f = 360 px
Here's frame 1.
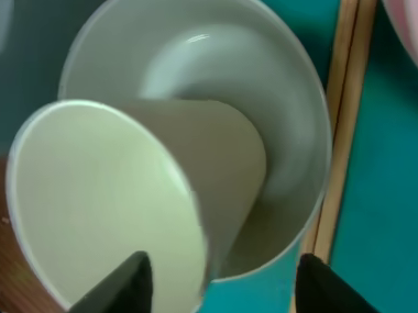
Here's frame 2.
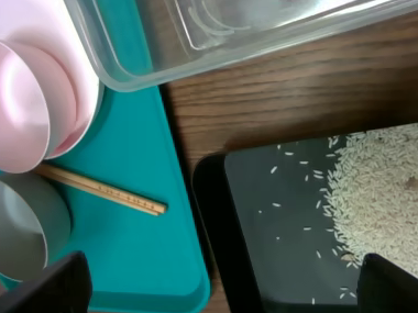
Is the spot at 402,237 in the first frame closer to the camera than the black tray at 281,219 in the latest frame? Yep.
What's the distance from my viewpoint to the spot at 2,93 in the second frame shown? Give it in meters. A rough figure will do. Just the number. 0.36
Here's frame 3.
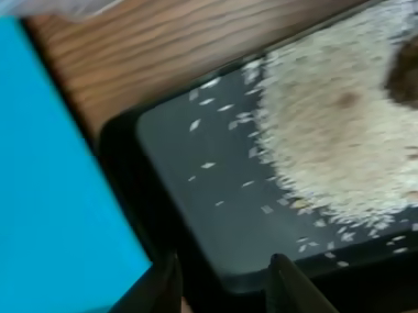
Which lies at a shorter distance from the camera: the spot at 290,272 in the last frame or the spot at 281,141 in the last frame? spot at 290,272 in the last frame
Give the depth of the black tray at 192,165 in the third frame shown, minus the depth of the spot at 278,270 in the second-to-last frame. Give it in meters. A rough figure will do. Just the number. -0.06
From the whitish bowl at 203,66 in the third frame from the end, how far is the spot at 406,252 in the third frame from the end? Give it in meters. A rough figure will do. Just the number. 0.13
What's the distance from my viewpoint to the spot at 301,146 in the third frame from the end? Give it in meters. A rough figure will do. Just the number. 0.16
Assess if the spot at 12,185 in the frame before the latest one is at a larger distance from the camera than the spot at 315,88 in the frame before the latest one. Yep.
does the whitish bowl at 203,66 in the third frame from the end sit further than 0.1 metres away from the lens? Yep.
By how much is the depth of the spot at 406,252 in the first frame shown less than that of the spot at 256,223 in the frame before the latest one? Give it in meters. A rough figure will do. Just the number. 0.15
